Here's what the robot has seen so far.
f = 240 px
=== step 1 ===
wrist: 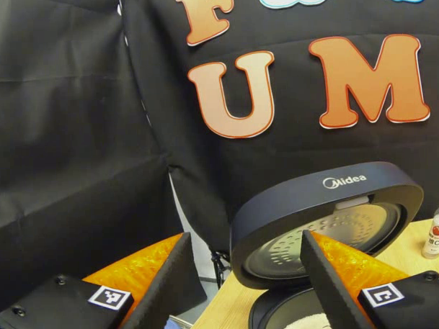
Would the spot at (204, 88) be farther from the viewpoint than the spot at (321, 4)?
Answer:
Yep.
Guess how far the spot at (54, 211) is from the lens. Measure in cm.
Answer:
50.5cm.
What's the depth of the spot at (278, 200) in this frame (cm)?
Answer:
18.7cm.
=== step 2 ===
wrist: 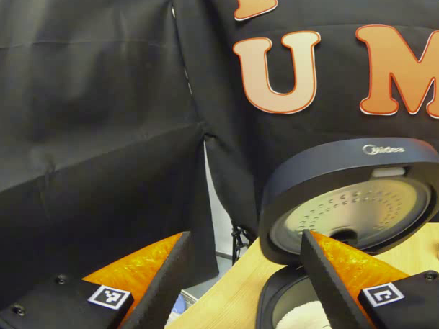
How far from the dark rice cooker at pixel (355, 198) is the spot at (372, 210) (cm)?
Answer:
4.7cm.
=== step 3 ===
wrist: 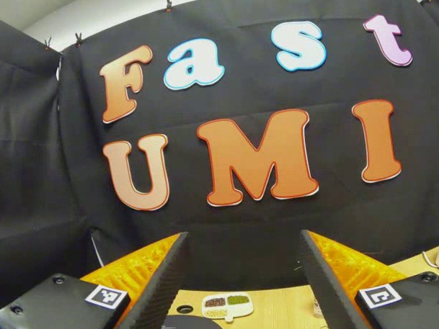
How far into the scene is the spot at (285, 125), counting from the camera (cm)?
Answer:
68.3cm.
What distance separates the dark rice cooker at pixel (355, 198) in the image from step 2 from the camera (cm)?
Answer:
21.6cm.
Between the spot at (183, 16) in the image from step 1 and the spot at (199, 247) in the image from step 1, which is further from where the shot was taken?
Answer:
The spot at (199, 247) in the image from step 1.
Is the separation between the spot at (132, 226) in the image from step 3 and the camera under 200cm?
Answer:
Yep.
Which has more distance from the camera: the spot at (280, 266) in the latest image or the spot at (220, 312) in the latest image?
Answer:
The spot at (280, 266) in the latest image.
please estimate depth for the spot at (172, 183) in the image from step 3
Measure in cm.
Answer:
82.4cm.
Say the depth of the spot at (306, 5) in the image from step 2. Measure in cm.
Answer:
54.6cm.
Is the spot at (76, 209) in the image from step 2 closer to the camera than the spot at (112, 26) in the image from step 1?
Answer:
Yep.
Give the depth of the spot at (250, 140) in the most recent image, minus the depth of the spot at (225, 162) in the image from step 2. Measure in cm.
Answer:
-33.4cm.
